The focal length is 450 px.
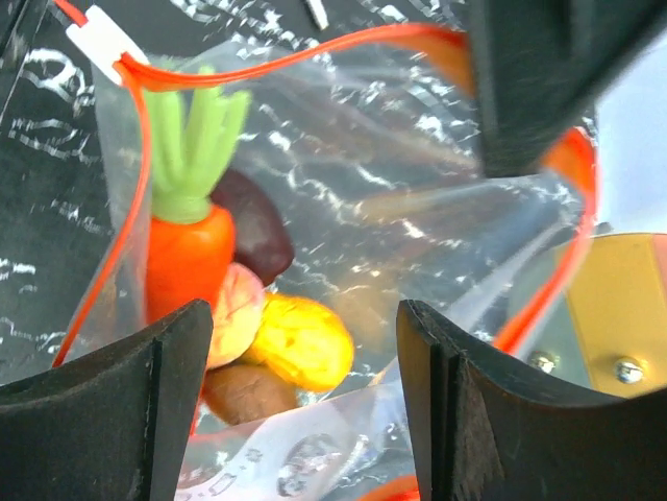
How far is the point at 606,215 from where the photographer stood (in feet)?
2.25

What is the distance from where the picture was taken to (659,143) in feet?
2.14

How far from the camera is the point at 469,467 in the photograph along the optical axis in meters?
0.08

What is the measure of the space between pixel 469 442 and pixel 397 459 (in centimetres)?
35.7

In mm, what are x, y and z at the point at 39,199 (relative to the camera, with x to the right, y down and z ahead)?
(-186, -32, 280)

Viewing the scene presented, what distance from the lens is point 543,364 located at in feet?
1.44

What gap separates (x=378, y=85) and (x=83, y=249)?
318 mm

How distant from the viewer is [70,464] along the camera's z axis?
6.4 centimetres

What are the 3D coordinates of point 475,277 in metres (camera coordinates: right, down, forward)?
(0.156, 0.029, 0.496)

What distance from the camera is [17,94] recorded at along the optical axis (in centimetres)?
28.3

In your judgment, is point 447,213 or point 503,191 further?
point 503,191

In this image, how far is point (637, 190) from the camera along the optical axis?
0.66m

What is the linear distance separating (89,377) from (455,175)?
1.556 ft

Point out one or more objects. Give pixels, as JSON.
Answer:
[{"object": "orange carrot", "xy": [188, 251]}]

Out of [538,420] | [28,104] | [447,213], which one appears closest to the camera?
[538,420]

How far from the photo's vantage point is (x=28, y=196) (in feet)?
0.91

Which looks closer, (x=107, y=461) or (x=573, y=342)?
(x=107, y=461)

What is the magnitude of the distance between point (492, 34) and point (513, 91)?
1.4 centimetres
